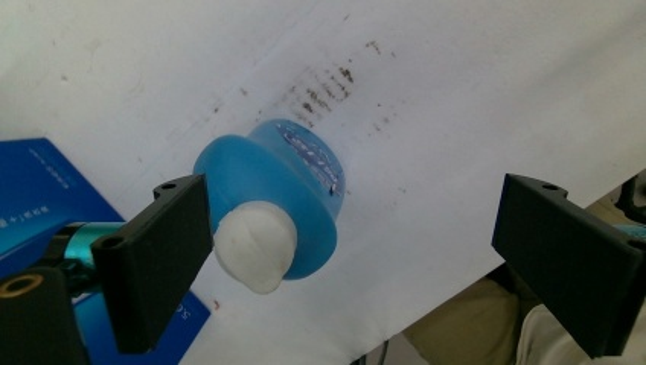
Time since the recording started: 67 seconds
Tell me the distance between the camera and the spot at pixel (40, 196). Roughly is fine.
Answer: 28 centimetres
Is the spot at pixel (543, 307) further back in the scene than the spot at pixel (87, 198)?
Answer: yes
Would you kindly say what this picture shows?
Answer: The picture shows a close view of a blue bottle with a white top on a white surface, with a black gripper's jaws on either side.
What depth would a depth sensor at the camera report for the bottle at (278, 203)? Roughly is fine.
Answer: 15 centimetres
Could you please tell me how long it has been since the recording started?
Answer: It has been 67 seconds since the recording started.
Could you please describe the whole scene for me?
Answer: A blue bottle with a white top stands on a white surface with some dark smudges on it, between two black gripper jaws. Blue printed items lie at the left side. Beyond the edge of the surface, at the lower right, some brownish and pale things can be seen.
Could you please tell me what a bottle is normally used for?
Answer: Holding liquids.
